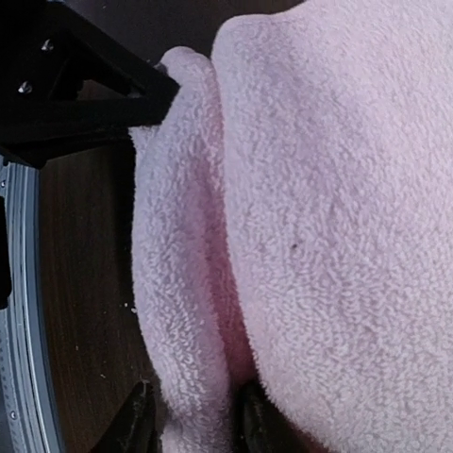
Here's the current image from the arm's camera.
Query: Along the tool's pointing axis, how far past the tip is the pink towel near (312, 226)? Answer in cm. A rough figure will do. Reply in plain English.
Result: 2 centimeters in the pointing direction.
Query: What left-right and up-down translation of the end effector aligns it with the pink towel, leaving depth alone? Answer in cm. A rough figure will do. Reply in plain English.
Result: 3 centimeters to the right and 5 centimeters up should do it.
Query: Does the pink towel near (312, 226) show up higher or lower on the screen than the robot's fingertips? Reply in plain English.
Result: The pink towel near (312, 226) is higher in the photo.
